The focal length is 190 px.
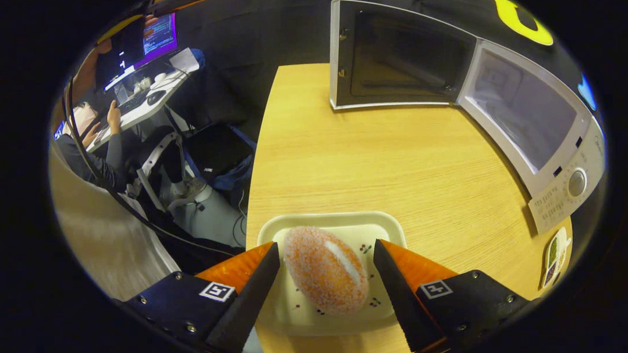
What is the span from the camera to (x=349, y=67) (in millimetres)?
238

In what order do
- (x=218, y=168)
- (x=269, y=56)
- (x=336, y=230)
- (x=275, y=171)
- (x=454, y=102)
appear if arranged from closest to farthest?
(x=336, y=230) < (x=275, y=171) < (x=454, y=102) < (x=218, y=168) < (x=269, y=56)

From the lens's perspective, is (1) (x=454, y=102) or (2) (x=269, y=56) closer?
(1) (x=454, y=102)

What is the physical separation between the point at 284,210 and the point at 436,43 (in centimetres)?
40.1

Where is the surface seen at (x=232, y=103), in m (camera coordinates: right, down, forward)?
(-0.494, -0.484, 0.958)

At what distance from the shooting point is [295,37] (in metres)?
0.728

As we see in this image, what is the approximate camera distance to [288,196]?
0.731 feet

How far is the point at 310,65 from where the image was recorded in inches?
19.28

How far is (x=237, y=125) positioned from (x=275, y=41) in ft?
2.039

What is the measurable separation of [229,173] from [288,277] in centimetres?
57.4

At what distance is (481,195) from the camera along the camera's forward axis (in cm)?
19.2

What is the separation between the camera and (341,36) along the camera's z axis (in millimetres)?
189

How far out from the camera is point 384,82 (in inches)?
10.59

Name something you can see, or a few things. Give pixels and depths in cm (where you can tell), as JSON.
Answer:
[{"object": "shallow pale square plate", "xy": [330, 221], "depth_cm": 19.4}, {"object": "white microwave oven", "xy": [534, 123]}, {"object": "light wooden table", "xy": [394, 158], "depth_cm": 24.7}]

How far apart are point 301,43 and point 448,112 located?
35.10 inches

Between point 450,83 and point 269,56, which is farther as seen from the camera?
point 269,56

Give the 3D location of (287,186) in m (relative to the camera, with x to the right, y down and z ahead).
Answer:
(-0.034, 0.015, 0.231)

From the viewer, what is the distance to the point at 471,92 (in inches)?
10.83
